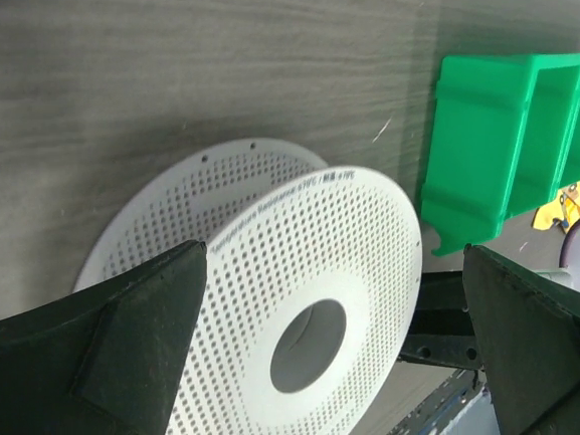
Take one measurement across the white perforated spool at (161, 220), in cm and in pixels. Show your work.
Real size ~ 12.5 cm
Edges: (81, 271), (287, 142)
Apparent size = sqrt((287 - 81)**2 + (271 - 142)**2) = 243 px
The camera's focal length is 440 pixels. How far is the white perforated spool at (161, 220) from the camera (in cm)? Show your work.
Distance = focal length * real size / apparent size = 440 * 12.5 / 243 = 22.6 cm
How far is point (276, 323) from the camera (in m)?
0.201
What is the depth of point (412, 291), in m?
0.291
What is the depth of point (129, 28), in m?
0.179
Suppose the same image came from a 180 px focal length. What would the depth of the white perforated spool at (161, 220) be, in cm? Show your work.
Distance = focal length * real size / apparent size = 180 * 12.5 / 243 = 9.3 cm
